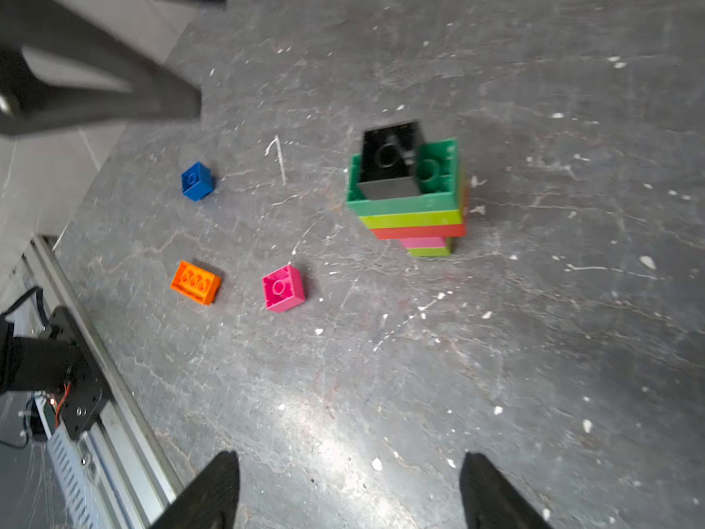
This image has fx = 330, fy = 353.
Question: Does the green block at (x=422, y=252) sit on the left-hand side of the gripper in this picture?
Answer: no

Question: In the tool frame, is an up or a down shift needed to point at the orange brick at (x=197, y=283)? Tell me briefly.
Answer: You'd move down.

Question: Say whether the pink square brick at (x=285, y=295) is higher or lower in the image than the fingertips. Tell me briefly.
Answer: In the image, the pink square brick at (x=285, y=295) appears higher than the fingertips.

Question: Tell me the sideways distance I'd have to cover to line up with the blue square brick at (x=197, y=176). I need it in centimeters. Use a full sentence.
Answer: The lateral offset of the blue square brick at (x=197, y=176) from the gripper fingertips is 20.1 centimeters to the left.

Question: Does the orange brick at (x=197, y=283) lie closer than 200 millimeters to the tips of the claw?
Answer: no

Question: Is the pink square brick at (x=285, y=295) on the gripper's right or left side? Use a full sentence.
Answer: To grasp the pink square brick at (x=285, y=295), the jaws have to slide left.

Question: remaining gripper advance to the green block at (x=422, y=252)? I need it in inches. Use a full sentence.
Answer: Ignoring sideways offset, the green block at (x=422, y=252) is ahead of the fingertips along the gripper's pointing direction by 7.4 inches.

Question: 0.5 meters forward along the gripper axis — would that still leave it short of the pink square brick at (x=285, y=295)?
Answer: no

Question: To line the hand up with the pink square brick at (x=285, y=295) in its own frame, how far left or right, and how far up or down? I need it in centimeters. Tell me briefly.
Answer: Shift 6.8 centimeters to the left and 6.2 centimeters down.

